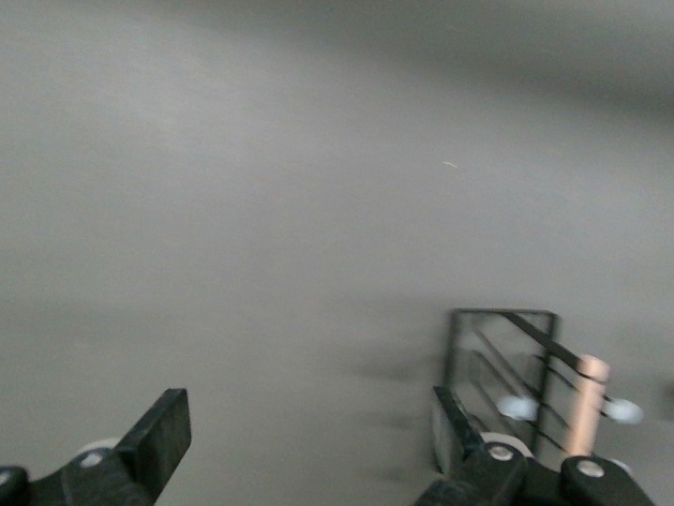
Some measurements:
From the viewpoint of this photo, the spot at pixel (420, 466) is 55.6 centimeters away.
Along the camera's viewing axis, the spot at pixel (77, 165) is 47.7 centimeters out.
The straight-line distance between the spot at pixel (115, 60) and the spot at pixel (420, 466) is 62.7 centimeters.
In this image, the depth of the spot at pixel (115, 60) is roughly 46.2 centimeters.
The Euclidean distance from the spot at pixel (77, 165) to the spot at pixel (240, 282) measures 22.9 centimeters.
